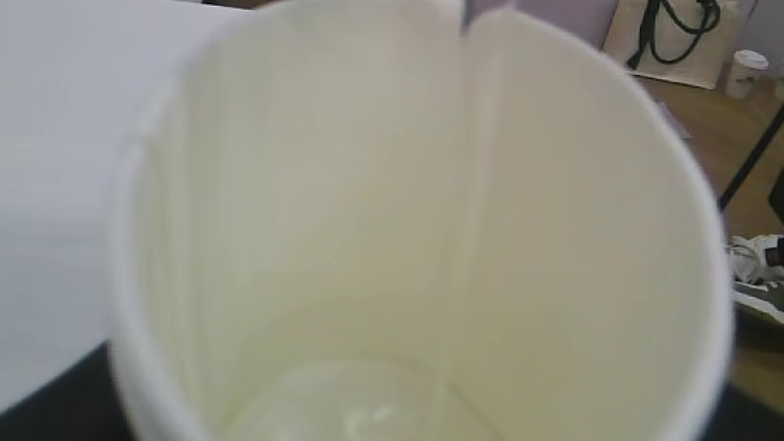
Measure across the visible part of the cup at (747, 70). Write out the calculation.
True size ≈ 14.4 cm
Edge pixels: (740, 98), (753, 51)
Size in the image = √((753 − 740)² + (98 − 51)²) = 49 px
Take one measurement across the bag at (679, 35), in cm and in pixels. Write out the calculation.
True size ≈ 35.5 cm
Edge pixels: (612, 23), (729, 45)
Size in the image = √((729 − 612)² + (45 − 23)²) = 119 px
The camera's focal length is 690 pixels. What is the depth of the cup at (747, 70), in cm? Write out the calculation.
Depth = focal length × true size / size in the image = 690 × 14.4 / 49 = 202.8 cm
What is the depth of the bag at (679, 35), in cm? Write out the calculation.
Depth = focal length × true size / size in the image = 690 × 35.5 / 119 = 205.8 cm
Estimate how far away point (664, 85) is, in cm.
217.8
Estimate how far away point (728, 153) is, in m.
1.891
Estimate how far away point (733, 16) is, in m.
2.112
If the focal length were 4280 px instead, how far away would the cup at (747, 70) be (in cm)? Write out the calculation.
Depth = focal length × true size / size in the image = 4280 × 14.4 / 49 = 1257.8 cm
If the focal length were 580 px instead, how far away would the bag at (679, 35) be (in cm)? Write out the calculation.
Depth = focal length × true size / size in the image = 580 × 35.5 / 119 = 173.0 cm
